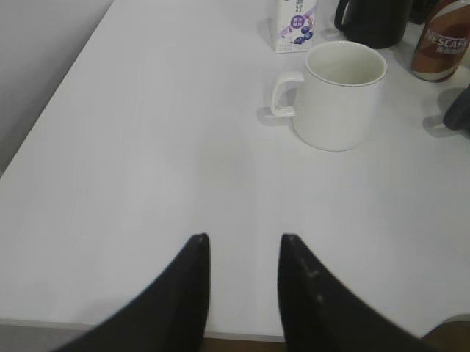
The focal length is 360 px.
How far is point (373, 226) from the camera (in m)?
0.331
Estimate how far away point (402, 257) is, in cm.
31.1
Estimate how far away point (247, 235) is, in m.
0.327
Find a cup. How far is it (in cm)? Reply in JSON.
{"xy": [333, 111], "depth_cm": 36.2}
